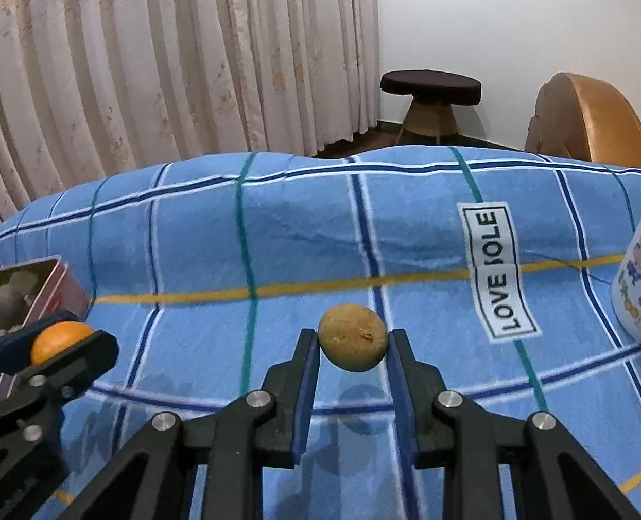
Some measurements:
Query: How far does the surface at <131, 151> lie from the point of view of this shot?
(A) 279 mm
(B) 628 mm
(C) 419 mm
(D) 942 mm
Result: D
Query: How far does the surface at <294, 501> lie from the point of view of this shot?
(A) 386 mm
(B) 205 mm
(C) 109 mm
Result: C
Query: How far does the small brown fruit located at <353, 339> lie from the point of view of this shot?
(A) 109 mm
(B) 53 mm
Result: A
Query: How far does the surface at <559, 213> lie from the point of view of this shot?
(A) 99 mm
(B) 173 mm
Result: B
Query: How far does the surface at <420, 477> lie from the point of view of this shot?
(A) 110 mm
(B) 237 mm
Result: A
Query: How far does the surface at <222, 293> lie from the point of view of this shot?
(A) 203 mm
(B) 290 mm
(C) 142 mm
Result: A
